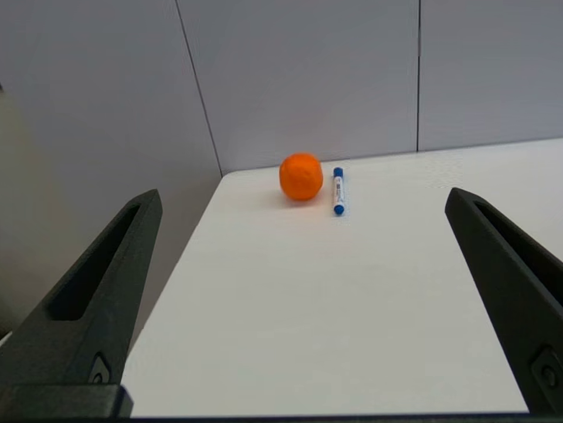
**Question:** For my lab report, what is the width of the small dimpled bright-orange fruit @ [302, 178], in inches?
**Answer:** Approx. 2.8 inches

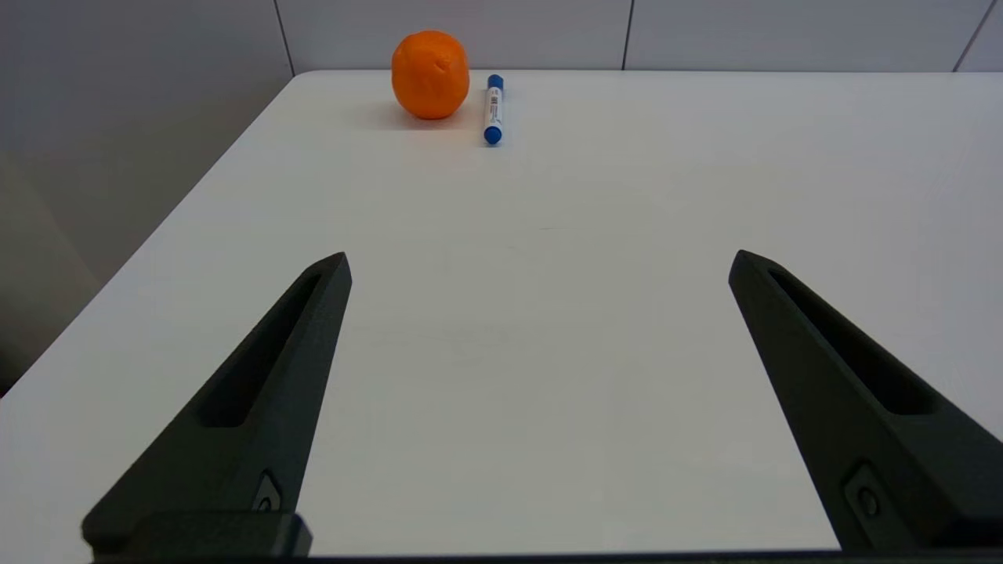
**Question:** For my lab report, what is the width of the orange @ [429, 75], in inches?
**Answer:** Approx. 2.8 inches

